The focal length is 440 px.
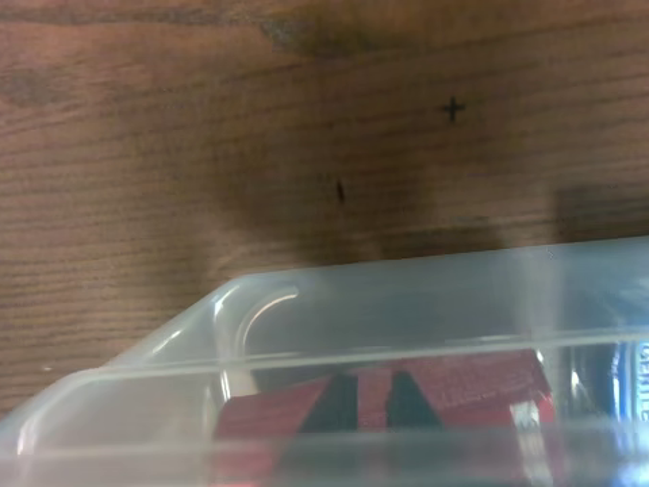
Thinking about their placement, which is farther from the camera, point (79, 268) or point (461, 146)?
point (79, 268)

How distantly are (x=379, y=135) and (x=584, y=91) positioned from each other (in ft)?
0.18

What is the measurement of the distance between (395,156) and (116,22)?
86 mm

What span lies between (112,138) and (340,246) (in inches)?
2.91

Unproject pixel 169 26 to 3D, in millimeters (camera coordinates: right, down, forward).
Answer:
(-42, -60, 124)

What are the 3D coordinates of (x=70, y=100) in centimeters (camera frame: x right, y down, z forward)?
(-7.3, -4.2, 13.3)

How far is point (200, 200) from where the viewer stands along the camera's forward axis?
133mm

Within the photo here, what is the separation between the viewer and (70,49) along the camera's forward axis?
0.427 feet

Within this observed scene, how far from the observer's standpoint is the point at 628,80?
0.353 ft

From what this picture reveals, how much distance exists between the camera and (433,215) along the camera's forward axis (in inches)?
4.84

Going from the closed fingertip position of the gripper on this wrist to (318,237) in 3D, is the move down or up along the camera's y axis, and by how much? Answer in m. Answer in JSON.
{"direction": "up", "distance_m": 0.036}

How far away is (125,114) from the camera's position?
13.2 cm

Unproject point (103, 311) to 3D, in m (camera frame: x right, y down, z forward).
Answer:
(-0.071, 0.022, 0.147)

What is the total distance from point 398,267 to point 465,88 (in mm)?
52

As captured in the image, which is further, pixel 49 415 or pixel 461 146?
pixel 49 415

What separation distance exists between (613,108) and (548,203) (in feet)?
0.10

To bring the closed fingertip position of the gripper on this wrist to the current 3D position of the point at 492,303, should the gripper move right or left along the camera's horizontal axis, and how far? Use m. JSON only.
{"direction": "right", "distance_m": 0.039}

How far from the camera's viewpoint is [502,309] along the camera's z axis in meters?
0.12

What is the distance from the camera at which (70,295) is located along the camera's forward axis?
0.484ft

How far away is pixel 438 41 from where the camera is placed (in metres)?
0.11

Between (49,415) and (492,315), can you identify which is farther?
(49,415)

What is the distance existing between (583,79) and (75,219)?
0.15 m

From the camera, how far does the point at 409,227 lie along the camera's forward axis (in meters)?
0.12

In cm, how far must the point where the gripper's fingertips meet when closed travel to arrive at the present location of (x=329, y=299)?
3.8

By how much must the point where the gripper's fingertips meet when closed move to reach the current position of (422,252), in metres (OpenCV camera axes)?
(0.021, -0.032, 0.031)
